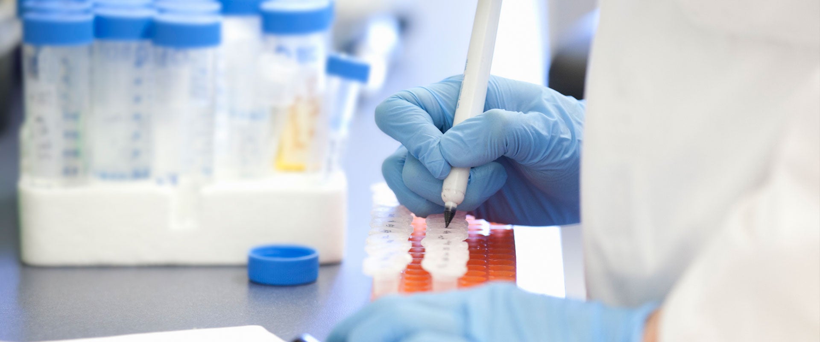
The blue cap lid lying flat near (x=283, y=265) lies at roughly 0.638 m from the camera.
The blue nitrile glove near (x=489, y=146) lies at roughly 0.556 m from the camera.
Pixel (x=130, y=107) lies at roughly 0.657 m from the camera.
The stack of tube strips near (x=437, y=251) lies at roughly 0.526 m from the camera.
Pixel (x=639, y=204) lies at roughly 0.495 m from the camera.
Pixel (x=668, y=126) lies at roughly 0.490 m from the camera.
Relative to the camera, pixel (x=30, y=148) sits at a depth of 0.659 m.
A straight line from the blue nitrile glove near (x=489, y=146) to the blue cap lid lying flat near (x=283, y=265) would be 0.148 m long.
